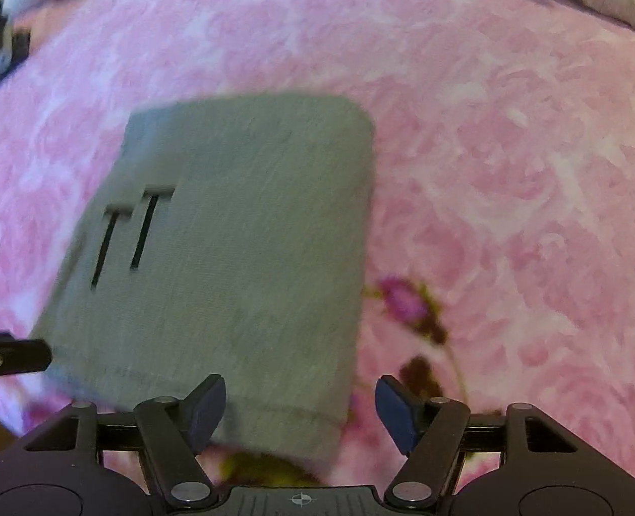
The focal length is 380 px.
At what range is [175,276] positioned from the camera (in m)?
0.231

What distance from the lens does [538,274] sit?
224 millimetres

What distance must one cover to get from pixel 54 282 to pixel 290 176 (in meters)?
0.202

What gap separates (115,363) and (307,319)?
127mm

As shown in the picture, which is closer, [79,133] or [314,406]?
[314,406]

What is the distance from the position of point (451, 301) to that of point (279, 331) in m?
0.105

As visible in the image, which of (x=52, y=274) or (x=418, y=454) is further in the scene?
(x=52, y=274)

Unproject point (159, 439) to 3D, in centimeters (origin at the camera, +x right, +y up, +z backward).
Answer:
(-3.4, -3.8, -6.9)

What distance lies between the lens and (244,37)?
39.4 centimetres

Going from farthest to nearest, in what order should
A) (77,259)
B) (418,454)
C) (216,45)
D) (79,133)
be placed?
(216,45) → (79,133) → (77,259) → (418,454)

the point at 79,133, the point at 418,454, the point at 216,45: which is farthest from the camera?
the point at 216,45

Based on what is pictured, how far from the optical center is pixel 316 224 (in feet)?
0.785

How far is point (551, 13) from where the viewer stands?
16.64 inches

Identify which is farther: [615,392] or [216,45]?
[216,45]

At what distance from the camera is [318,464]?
18.0 centimetres

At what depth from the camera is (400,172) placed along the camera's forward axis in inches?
10.64

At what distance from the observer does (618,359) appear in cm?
18.8

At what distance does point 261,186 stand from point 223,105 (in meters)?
0.109

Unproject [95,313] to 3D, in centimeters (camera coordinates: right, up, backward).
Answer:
(-15.4, -3.6, -22.6)

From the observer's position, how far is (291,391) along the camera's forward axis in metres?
0.193

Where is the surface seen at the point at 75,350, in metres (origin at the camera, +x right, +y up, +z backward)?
(-0.167, -0.060, -0.216)

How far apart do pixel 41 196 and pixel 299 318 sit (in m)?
0.291

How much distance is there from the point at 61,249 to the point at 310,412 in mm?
238
